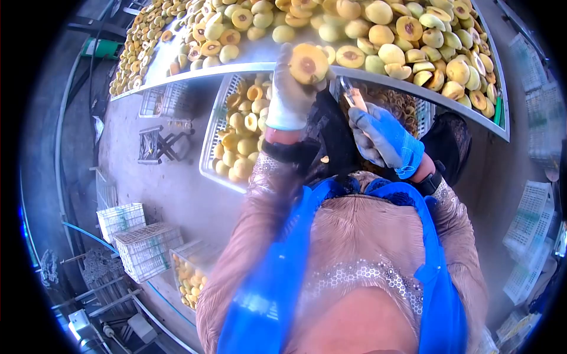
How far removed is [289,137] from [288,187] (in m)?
0.097

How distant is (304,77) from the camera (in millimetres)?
256

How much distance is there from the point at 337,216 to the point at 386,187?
0.095m

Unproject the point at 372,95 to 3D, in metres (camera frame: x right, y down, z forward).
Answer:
(0.281, -0.327, 0.603)

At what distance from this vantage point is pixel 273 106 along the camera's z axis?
27.6 cm

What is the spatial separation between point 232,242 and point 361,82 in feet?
2.301

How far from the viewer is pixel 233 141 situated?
2.024 ft

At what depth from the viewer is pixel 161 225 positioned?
3.865 feet

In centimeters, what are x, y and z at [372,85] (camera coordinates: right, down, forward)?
(29.0, -37.9, 60.7)

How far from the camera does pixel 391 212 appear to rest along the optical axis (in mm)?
245

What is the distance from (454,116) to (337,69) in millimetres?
330

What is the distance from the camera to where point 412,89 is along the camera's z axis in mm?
321

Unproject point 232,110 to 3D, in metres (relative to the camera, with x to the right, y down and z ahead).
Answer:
(-0.273, -0.287, 0.666)

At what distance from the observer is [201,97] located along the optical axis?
3.055 ft

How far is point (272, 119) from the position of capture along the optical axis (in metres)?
0.285

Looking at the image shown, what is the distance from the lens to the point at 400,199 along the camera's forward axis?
0.878ft
